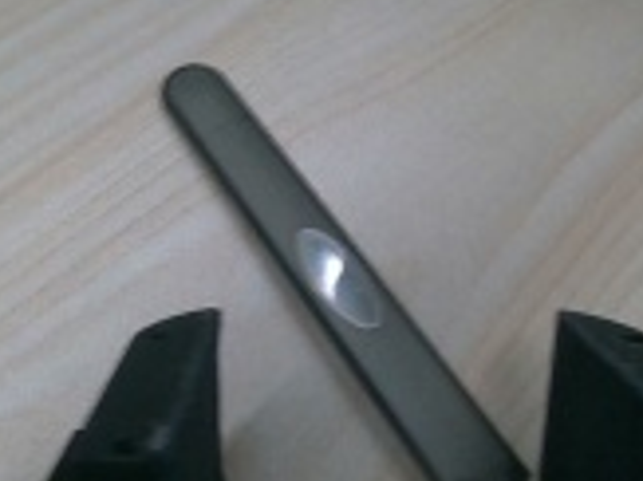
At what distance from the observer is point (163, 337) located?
0.294 ft

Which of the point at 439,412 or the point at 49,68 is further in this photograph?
the point at 49,68

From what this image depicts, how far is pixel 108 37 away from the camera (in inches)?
5.99

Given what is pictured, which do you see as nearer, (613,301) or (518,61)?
(613,301)

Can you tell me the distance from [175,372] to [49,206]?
0.061 meters

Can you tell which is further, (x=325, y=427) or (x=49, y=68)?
(x=49, y=68)

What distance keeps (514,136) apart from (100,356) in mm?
75

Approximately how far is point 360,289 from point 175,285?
2.7 cm

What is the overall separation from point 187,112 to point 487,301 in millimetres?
56

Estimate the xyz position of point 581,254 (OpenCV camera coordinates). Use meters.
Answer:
(0.039, 0.002, 0.131)

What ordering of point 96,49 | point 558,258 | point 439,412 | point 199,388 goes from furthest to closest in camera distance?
point 96,49
point 558,258
point 439,412
point 199,388

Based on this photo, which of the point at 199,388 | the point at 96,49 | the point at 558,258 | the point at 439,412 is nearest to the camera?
the point at 199,388

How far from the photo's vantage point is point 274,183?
130 millimetres

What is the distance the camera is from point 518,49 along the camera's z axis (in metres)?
0.154

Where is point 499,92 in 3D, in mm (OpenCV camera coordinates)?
(30, -25, 148)

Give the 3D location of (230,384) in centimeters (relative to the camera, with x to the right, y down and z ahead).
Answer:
(-1.3, 2.0, 11.6)

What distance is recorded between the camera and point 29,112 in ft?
0.467

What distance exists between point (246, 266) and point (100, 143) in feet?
0.109

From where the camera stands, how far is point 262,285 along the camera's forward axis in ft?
0.411

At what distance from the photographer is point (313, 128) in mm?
143

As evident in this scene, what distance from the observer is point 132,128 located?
141mm

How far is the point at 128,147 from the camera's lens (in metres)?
0.139

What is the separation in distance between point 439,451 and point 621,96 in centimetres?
7.5
